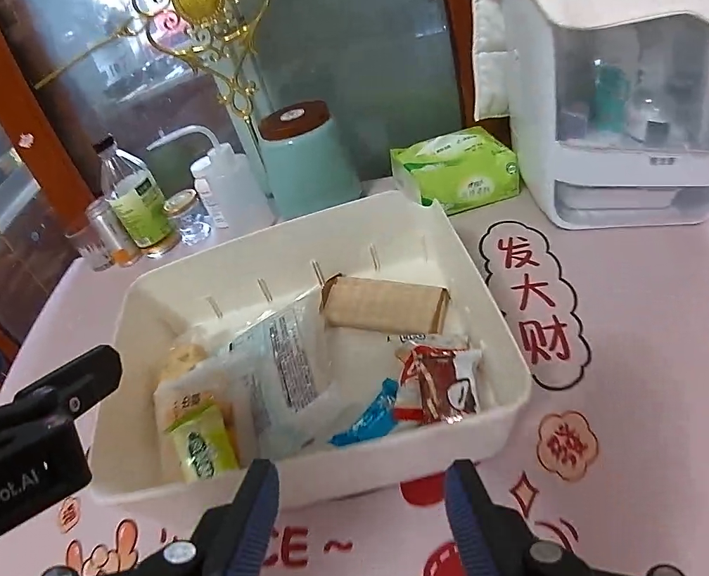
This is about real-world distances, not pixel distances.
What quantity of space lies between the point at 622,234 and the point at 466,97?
0.27 metres

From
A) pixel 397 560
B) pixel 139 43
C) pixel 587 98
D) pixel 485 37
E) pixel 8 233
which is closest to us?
pixel 397 560

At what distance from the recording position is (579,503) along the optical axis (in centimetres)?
24.1

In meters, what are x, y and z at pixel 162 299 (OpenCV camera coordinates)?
(-0.203, 0.007, 0.424)

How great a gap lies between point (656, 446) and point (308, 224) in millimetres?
356

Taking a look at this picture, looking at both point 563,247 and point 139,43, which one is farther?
point 139,43

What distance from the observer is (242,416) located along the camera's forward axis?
0.29 meters

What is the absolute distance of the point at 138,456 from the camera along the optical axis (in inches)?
12.15

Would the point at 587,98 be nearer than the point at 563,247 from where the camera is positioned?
Yes

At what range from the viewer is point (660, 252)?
383 millimetres

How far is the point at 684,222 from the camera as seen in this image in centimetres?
40.1

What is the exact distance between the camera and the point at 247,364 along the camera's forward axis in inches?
13.16

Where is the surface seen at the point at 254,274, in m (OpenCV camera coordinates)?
(-0.100, -0.015, 0.428)

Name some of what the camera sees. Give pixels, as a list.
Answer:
- white bin (490,295)

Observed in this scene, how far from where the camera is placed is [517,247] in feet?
1.42

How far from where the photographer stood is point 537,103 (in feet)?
1.17

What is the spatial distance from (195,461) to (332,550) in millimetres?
114

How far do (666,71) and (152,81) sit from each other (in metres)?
0.61
